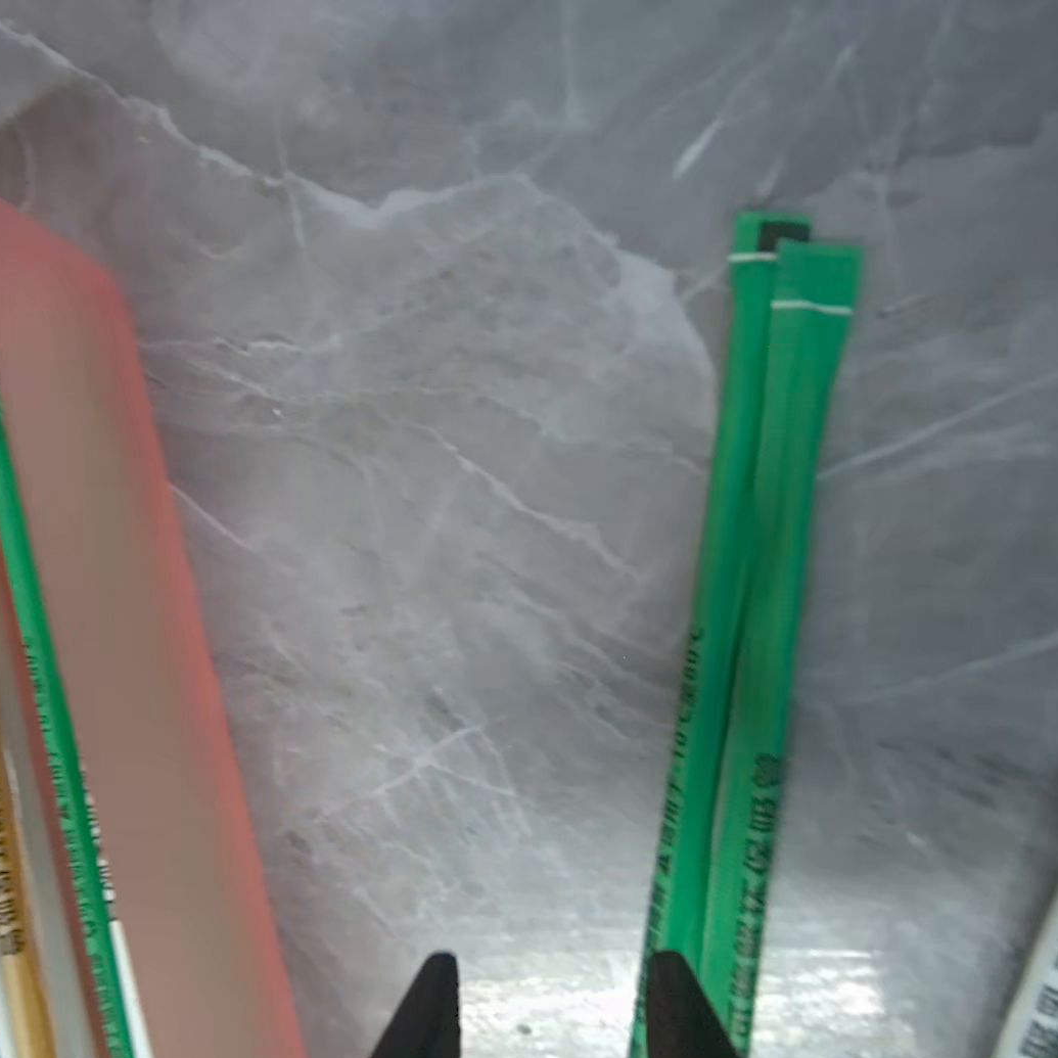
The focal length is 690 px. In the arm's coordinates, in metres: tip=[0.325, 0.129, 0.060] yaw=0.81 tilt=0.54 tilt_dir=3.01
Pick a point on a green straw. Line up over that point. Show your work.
Green straw: pixel (679, 887)
Spot straight below the gripper: (635, 861)
Gap right in the image ≈ 0.009 m
Gap up in the image ≈ -0.002 m
Image right, in the arm's axes = (cos(yaw), sin(yaw)) = (cos(0.81), sin(0.81)) = (0.689, 0.724)
Image up, in the arm's axes = (-sin(yaw), cos(yaw)) = (-0.724, 0.689)
Move = gap right · image right + gap up · image up = 0.009 · (0.689, 0.724) + (-0.002) · (-0.724, 0.689) = (0.008, 0.005) m
New position = tip + move = (0.325, 0.129) + (0.008, 0.005) = (0.333, 0.134) m
Distance to move = √(0.008² + 0.005²) = 0.009 m
Already lined up (within 0.02 m)? 0.009 < 0.02, so yes
